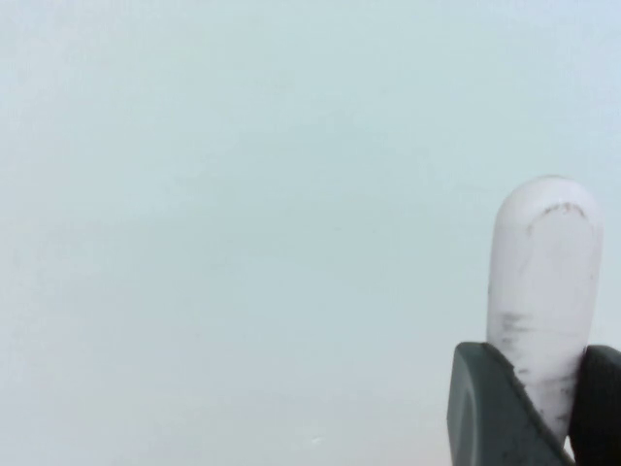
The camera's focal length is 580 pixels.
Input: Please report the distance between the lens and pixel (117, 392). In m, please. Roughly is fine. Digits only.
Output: 0.30
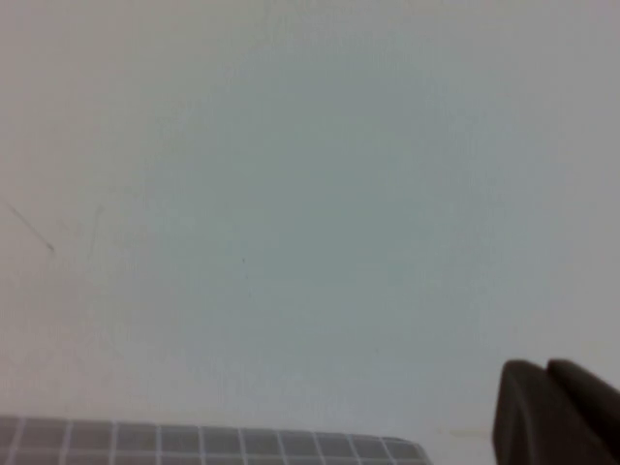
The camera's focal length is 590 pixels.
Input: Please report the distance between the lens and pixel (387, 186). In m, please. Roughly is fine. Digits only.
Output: 0.69
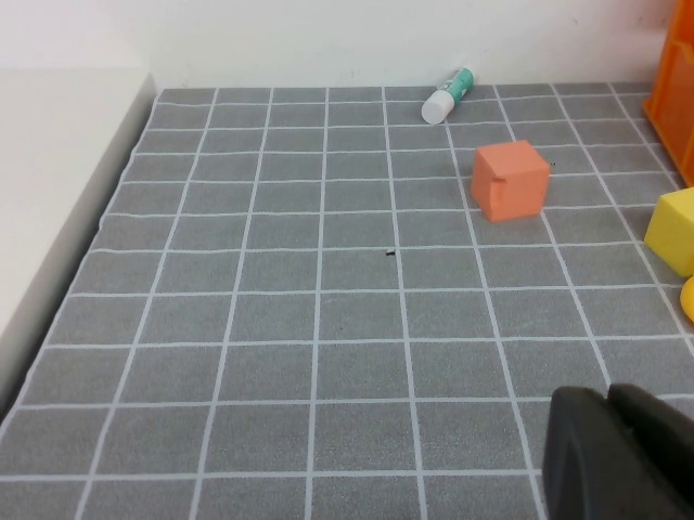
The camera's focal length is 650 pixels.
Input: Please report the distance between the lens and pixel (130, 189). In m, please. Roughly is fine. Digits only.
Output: 0.47
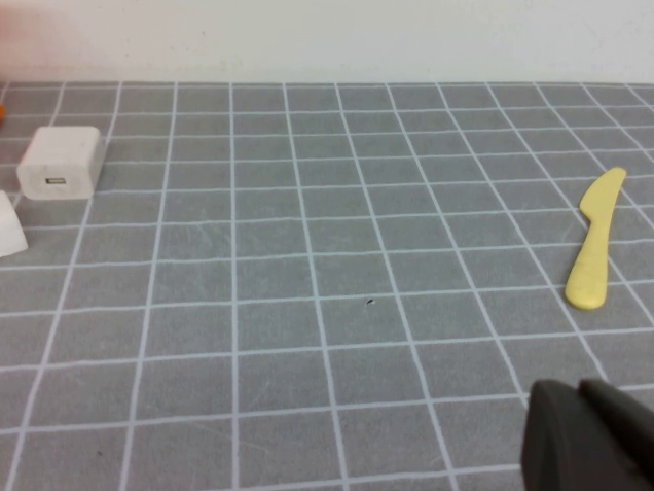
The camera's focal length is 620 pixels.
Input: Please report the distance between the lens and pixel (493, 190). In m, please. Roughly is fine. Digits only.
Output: 0.49
